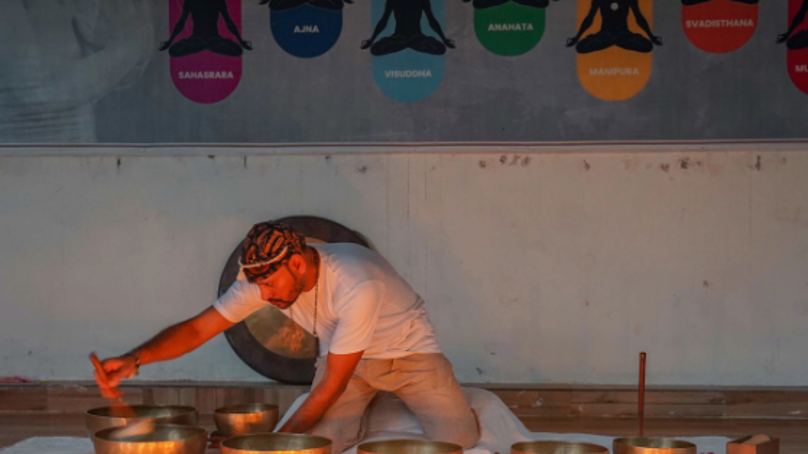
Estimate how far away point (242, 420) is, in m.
3.674
